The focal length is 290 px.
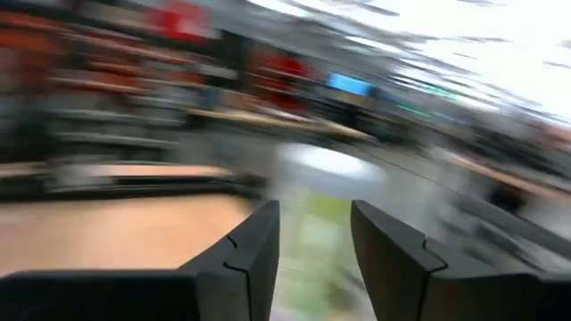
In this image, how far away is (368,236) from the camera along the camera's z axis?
0.087m

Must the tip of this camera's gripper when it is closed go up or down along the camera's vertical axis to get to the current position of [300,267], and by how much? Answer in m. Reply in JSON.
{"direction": "down", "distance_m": 0.105}

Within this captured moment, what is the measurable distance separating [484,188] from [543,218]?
43.8 centimetres

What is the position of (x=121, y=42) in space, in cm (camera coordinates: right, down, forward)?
(-128.9, -92.8, 222.9)

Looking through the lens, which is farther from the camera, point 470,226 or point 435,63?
point 435,63

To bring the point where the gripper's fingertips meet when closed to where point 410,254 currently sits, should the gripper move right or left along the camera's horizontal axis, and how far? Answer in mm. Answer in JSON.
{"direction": "right", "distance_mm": 17}

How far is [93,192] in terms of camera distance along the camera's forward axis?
54.1 centimetres

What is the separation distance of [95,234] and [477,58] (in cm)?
437.4

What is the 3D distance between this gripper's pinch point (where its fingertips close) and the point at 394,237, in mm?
39

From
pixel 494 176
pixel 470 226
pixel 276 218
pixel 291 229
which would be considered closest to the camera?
pixel 276 218

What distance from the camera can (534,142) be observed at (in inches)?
87.97

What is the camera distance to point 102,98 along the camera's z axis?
1.953 m

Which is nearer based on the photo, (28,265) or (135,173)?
(28,265)

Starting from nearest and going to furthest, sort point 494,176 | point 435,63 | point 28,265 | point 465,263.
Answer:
point 465,263
point 28,265
point 494,176
point 435,63

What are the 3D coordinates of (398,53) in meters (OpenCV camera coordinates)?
(1.528, -1.486, 3.935)

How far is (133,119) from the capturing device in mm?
2038

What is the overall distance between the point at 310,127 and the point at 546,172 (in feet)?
6.047

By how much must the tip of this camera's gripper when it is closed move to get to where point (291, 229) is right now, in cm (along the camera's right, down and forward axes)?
(-0.6, 5.9, 21.6)

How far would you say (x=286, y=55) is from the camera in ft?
12.794

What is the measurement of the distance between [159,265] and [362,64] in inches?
163.55

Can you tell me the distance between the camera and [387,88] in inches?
160.17

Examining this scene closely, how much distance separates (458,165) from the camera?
2.391 metres

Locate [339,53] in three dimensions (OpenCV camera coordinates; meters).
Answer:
(0.740, -1.516, 4.060)

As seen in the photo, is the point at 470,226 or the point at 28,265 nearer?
the point at 28,265

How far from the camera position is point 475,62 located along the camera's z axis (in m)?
3.608

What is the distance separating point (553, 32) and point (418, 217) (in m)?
2.577

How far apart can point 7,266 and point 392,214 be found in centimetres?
307.8
